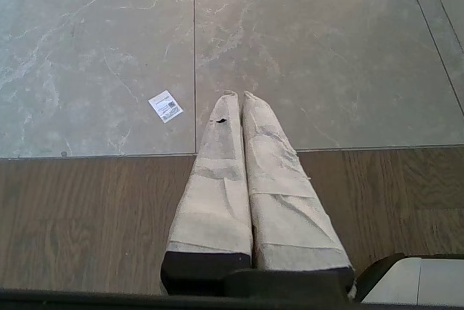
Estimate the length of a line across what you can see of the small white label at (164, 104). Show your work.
True size ≈ 6.7 cm
Edges: (157, 95), (174, 117)
Size in the image = √((174 - 157)² + (117 - 95)²) = 28 px
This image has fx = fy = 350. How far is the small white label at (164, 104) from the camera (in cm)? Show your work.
Distance from the camera = focal length × true size / size in the image = 350 × 6.7 / 28 = 83.8 cm
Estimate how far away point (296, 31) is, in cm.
89.9
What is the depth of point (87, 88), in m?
0.823
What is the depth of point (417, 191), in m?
0.709
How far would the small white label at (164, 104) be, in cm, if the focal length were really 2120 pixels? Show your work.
Distance from the camera = focal length × true size / size in the image = 2120 × 6.7 / 28 = 507.3 cm
